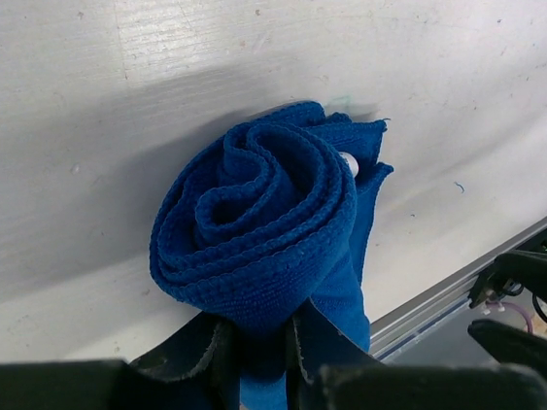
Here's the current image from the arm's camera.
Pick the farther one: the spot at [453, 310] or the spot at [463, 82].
Looks like the spot at [453, 310].

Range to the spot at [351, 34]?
That's 5.5 inches.

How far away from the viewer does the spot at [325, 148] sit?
The depth is 4.4 inches.

